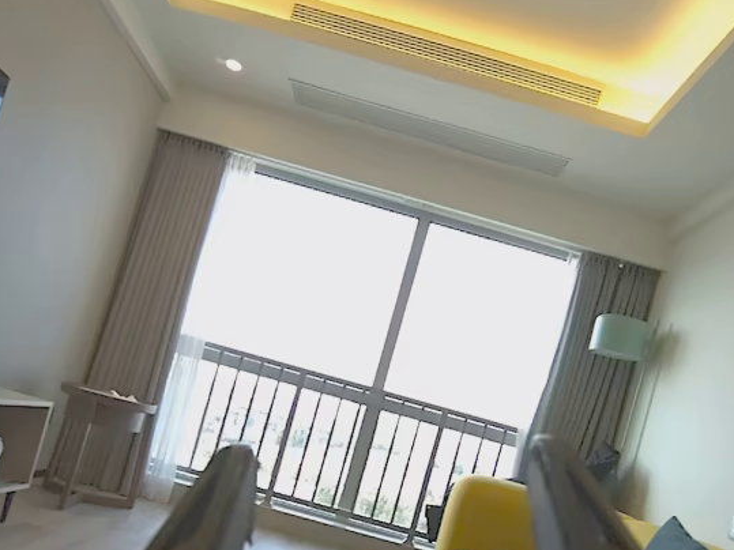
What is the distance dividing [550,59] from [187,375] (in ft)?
7.72

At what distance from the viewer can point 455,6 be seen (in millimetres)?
2849

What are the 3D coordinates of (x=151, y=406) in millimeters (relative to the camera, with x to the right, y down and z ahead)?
(-1043, 642, 3256)

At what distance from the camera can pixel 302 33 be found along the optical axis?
310.4 cm

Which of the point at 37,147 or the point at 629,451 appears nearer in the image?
the point at 37,147

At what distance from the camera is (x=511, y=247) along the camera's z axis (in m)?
3.95

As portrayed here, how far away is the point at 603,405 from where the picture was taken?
3.59m

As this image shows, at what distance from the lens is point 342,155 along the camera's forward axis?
12.641ft

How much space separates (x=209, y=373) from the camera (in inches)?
148.17

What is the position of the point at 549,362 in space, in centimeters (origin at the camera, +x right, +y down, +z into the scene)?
(101.4, 49.1, 369.5)

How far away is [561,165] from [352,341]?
1.48m

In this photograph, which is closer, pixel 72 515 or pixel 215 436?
pixel 72 515

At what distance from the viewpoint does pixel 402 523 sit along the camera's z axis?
358.4 centimetres

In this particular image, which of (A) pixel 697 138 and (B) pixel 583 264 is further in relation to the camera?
(B) pixel 583 264

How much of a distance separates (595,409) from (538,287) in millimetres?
762

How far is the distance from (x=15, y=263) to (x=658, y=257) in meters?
3.20

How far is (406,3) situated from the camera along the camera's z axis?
2919 mm

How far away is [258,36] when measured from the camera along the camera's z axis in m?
3.26

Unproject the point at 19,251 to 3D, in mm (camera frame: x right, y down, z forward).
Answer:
(-1369, -88, 2720)

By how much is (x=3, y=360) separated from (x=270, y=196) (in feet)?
5.68

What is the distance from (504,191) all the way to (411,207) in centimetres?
53.2
